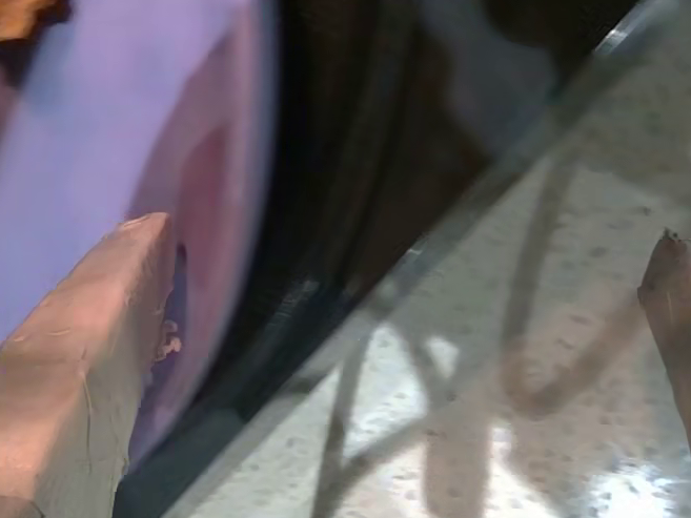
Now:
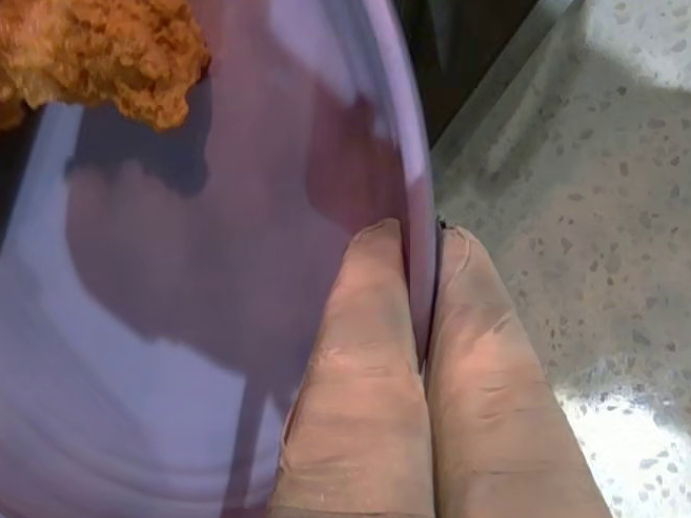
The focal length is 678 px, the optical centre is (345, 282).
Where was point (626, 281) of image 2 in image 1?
[624, 421]
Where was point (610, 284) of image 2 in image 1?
[606, 422]
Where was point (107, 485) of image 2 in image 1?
out of view
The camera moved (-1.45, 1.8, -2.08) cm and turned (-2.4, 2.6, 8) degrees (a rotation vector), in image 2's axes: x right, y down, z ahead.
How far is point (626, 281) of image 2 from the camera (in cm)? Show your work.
Same point in image 1: (624, 421)
Lens distortion: small
Without the rotation = (624, 421) rotated by (2.4, -2.6, -8) degrees = (601, 353)
Shift in y = 353 − 281 = 72 px
Pixels from centre = 353 − 282 = 71 px
Depth = (focal length × move down − pixels from centre × move ahead) ÷ shift = (678 × 1.8 − 71 × (-2.08)) ÷ 72 = (1220.4 − (-147.68)) ÷ 72 = 1368.08 ÷ 72 = 19.0 cm
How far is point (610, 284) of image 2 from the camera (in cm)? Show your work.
Same point in image 1: (606, 422)
Lens distortion: small
Without the rotation = (606, 422) rotated by (2.4, -2.6, -8) degrees = (584, 356)
Shift in y = 356 − 284 = 72 px
Pixels from centre = 356 − 282 = 74 px
Depth = (focal length × move down − pixels from centre × move ahead) ÷ shift = (678 × 1.8 − 74 × (-2.08)) ÷ 72 = (1220.4 − (-153.92)) ÷ 72 = 1374.32 ÷ 72 = 19.1 cm
